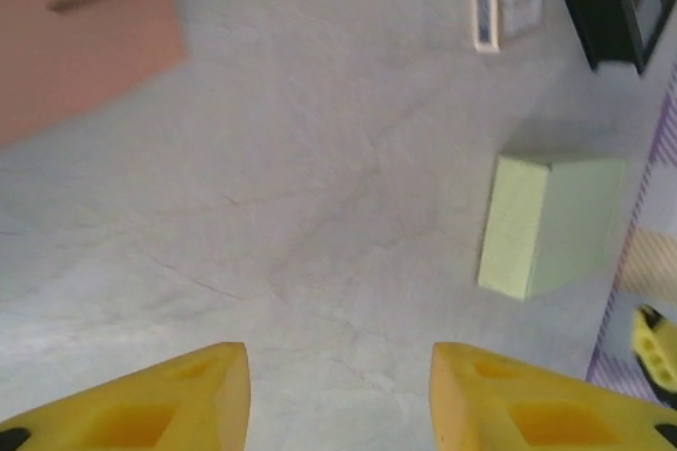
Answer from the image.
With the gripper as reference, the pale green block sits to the right.
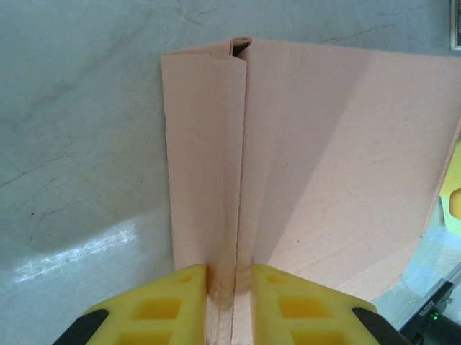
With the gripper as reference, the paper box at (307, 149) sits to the right.
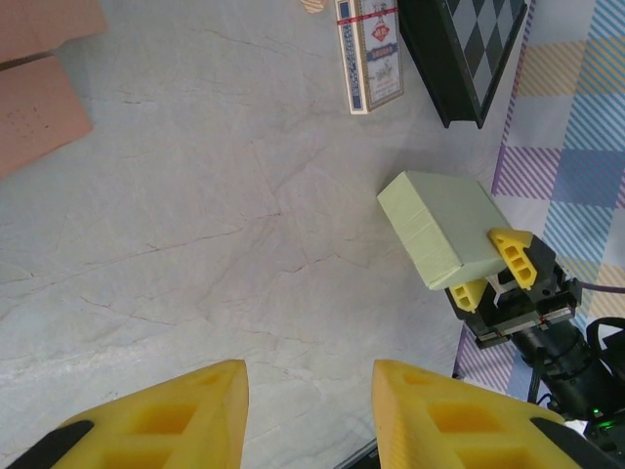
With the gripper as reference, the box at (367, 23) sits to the right.
